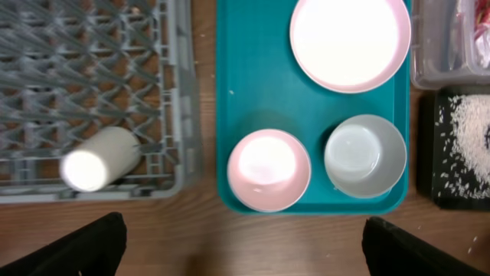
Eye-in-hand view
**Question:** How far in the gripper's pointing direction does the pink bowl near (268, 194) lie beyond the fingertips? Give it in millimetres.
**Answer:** 234

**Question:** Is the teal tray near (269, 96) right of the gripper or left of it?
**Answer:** right

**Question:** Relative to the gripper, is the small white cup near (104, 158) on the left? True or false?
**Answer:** true

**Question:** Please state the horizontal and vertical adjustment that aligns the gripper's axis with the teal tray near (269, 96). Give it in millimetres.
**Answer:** 39 to the right, 45 down

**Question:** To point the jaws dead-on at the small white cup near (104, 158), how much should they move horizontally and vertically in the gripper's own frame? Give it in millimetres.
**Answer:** 172 to the left, 82 down

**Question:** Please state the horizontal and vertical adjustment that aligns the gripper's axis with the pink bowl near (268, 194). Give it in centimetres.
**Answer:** 3.5 to the right, 17.2 down

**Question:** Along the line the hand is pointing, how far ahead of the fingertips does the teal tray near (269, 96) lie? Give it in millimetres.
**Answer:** 320

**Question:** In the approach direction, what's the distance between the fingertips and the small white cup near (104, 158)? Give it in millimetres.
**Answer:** 189

